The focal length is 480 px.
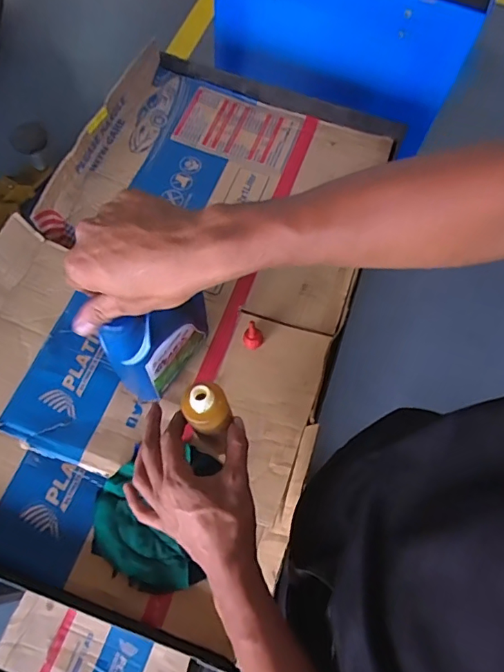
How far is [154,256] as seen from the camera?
351 mm

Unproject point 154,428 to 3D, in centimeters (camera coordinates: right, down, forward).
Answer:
(-9.8, 9.4, 48.7)

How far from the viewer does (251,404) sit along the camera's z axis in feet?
2.052

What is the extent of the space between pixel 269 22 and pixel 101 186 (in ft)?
1.485

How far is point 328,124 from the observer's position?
833 millimetres

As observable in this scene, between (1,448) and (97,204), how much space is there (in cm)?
38.1

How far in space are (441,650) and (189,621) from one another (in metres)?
0.338

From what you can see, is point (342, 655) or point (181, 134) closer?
point (342, 655)

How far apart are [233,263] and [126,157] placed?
520 mm

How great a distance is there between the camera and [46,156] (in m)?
1.704

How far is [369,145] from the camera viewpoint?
32.47 inches

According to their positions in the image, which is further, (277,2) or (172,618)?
(277,2)

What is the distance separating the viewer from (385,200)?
335 millimetres

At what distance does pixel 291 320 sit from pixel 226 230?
0.350 m

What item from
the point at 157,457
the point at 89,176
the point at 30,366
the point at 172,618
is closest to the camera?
the point at 157,457

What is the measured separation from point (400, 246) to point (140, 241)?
19.1 cm

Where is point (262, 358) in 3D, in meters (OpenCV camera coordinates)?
(0.015, 0.031, 0.658)

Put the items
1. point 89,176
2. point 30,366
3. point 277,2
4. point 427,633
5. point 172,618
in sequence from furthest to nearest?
point 277,2, point 89,176, point 30,366, point 172,618, point 427,633

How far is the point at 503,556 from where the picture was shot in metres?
0.249

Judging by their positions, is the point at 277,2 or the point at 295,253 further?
the point at 277,2

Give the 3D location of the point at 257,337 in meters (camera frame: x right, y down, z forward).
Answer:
(0.007, 0.001, 0.652)

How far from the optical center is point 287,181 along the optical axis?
78.2cm

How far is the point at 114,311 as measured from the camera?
1.311ft
